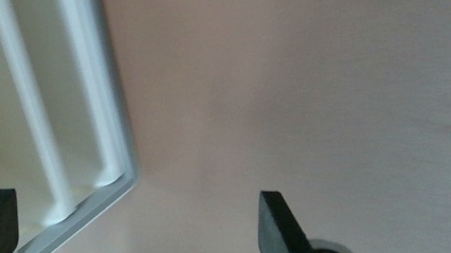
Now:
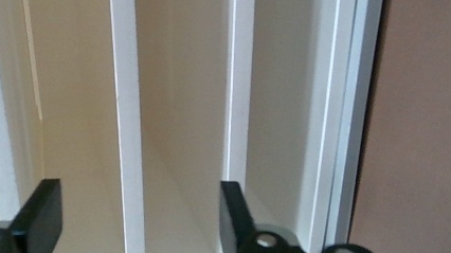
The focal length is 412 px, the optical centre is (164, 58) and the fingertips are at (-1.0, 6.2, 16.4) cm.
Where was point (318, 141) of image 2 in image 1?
[93, 91]
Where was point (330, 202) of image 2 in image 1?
[116, 128]
